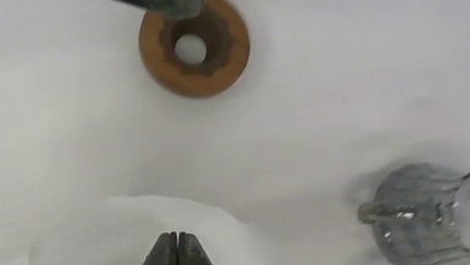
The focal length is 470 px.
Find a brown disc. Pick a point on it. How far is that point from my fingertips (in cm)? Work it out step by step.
Where the fingertips would meet: at (178, 241), depth ≈ 14.9 cm
Brown disc: at (220, 28), depth ≈ 41.8 cm
Ahead = object depth − fingertip depth = 41.8 − 14.9 = 26.9 cm
Right of the fingertips ≈ 3.5 cm
Down from the fingertips ≈ -15.9 cm
Straight-line distance = √(ahead² + right² + down²) = √(26.9² + 3.5² + (-15.9)²) = 31.4 cm
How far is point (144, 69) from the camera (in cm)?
42.6
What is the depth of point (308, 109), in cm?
45.4
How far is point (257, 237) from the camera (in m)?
0.428
